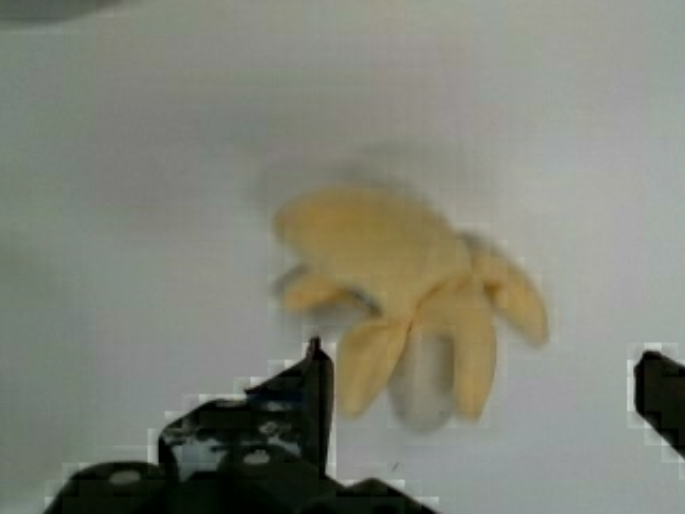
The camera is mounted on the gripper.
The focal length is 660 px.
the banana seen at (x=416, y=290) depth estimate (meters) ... 0.265
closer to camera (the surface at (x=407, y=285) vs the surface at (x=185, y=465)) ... surface at (x=185, y=465)
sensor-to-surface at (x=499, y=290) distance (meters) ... 0.277
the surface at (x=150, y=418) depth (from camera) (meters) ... 0.272
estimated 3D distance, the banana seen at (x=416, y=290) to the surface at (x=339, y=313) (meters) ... 0.035
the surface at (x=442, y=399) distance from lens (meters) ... 0.280
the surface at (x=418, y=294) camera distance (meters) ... 0.266
